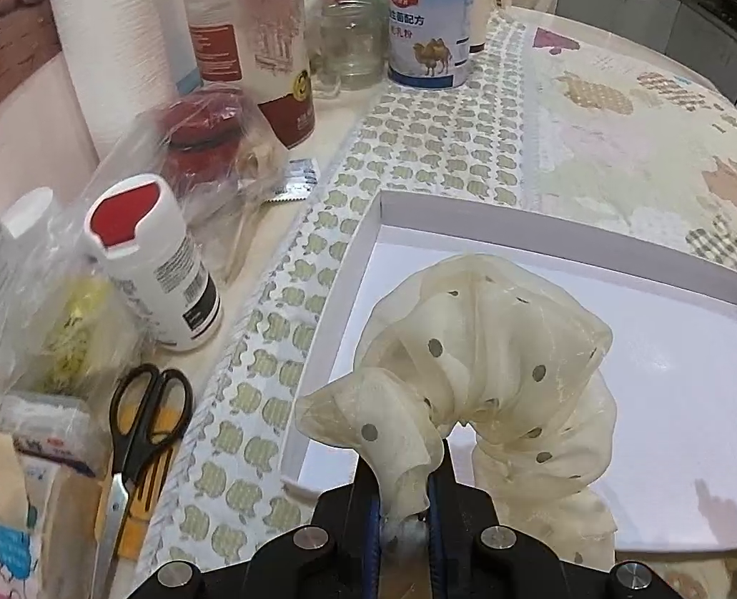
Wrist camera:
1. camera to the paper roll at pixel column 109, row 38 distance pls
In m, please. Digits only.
0.247
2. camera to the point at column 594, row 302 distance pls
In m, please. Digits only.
0.278
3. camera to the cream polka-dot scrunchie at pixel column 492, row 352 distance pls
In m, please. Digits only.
0.103
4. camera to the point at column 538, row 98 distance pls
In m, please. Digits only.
0.470
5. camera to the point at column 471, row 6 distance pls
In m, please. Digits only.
0.410
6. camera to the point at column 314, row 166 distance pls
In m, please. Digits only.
0.388
